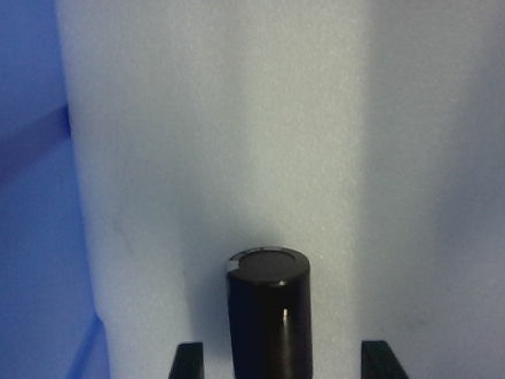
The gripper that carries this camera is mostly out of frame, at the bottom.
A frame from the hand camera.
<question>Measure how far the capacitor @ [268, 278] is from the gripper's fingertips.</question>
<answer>approx. 3.5cm</answer>
